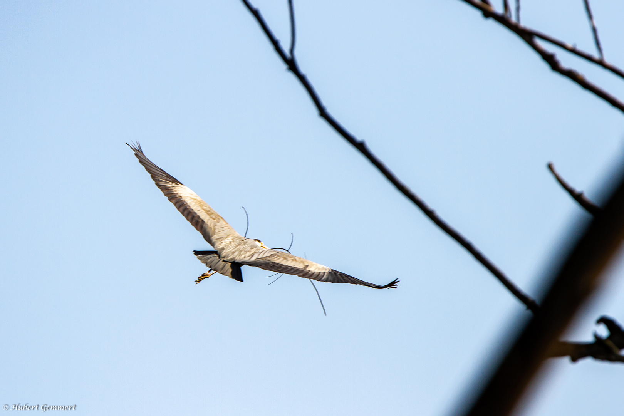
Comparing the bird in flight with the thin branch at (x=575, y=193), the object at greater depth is the bird in flight.
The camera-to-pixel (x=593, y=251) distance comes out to 1.7 m.
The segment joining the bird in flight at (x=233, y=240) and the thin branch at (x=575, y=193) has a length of 2.8 m.
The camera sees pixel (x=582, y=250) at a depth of 1.7 m.
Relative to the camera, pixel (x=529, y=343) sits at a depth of 1.7 m.
